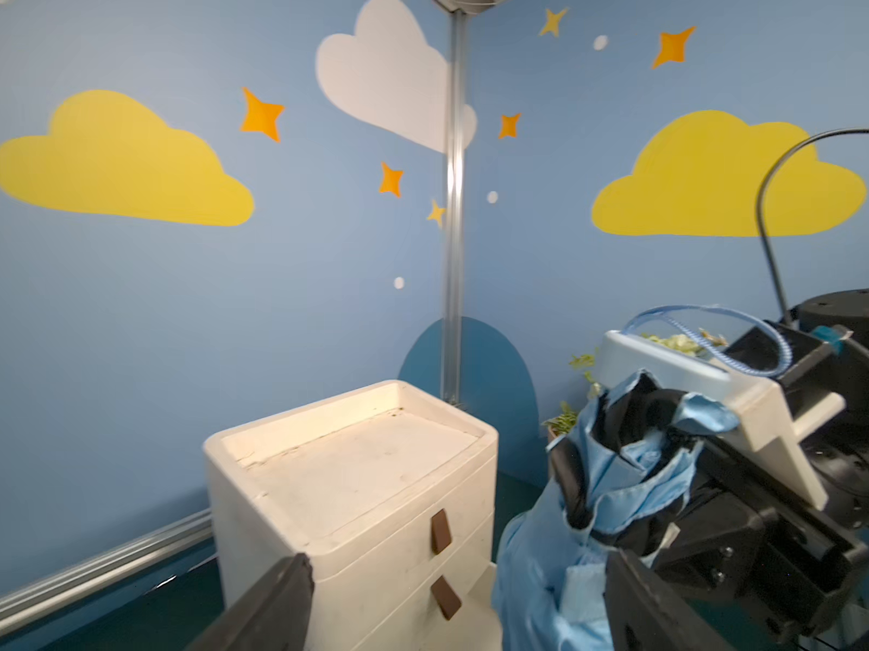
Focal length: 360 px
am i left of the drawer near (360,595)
no
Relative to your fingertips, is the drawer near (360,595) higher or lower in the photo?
lower
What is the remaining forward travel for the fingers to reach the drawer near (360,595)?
4.5 inches
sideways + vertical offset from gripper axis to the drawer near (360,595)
left 3.0 inches, down 7.9 inches
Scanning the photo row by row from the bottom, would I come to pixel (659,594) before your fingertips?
yes
